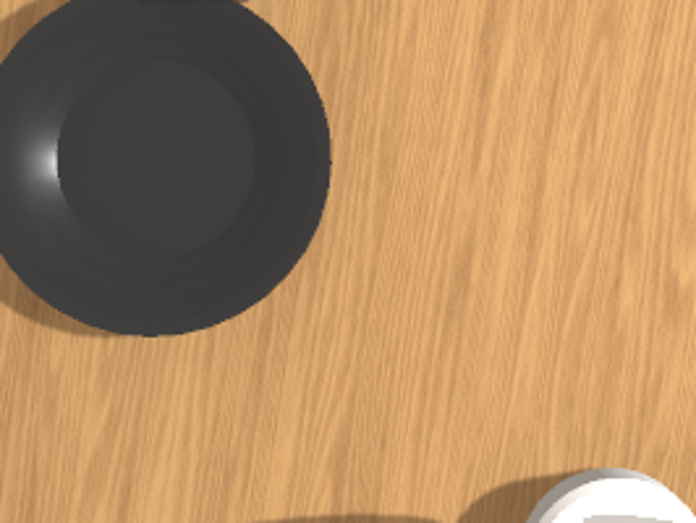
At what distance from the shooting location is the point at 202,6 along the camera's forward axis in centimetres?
86.5

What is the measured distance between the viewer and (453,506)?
35.26 inches

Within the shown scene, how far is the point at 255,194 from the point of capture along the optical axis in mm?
880

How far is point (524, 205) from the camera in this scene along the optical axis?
88.7cm

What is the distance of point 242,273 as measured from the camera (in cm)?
87.5

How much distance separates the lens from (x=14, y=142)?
87.1cm

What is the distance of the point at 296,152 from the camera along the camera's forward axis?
2.861ft

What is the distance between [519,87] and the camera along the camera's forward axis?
0.88 m
